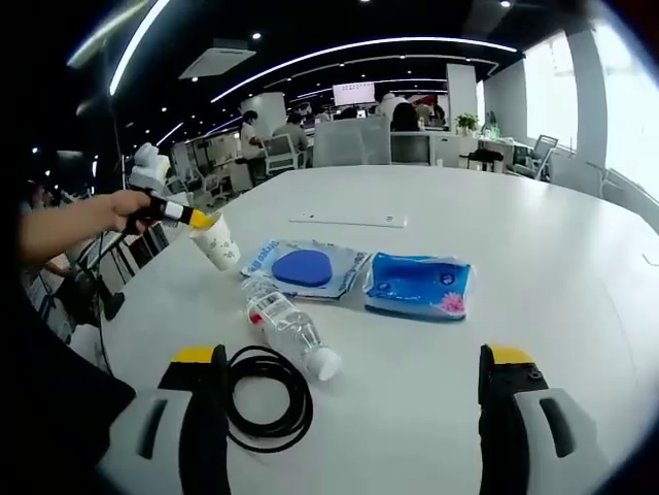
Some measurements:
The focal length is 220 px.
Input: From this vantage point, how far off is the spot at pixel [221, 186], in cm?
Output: In camera coordinates, the spot at pixel [221, 186] has a depth of 345.3 cm.
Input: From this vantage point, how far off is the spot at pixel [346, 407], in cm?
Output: In camera coordinates, the spot at pixel [346, 407] has a depth of 18.2 cm.
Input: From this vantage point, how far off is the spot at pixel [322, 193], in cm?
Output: In camera coordinates, the spot at pixel [322, 193] has a depth of 73.0 cm.
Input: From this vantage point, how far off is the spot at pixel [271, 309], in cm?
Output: In camera coordinates, the spot at pixel [271, 309] has a depth of 23.5 cm.
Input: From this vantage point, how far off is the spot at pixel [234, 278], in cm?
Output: In camera coordinates, the spot at pixel [234, 278] has a depth of 38.6 cm.
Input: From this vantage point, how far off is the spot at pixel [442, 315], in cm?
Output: In camera coordinates, the spot at pixel [442, 315] has a depth of 25.2 cm.
